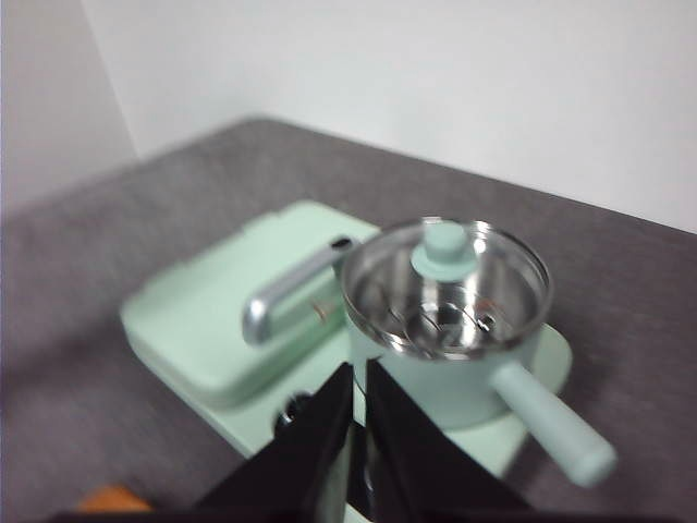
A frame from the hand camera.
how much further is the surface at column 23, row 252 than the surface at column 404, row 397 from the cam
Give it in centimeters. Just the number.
59.8
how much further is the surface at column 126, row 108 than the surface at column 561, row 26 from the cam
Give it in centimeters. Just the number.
82.2
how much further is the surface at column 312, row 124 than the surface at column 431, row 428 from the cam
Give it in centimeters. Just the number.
89.9
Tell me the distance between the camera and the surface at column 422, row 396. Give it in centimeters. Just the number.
34.9
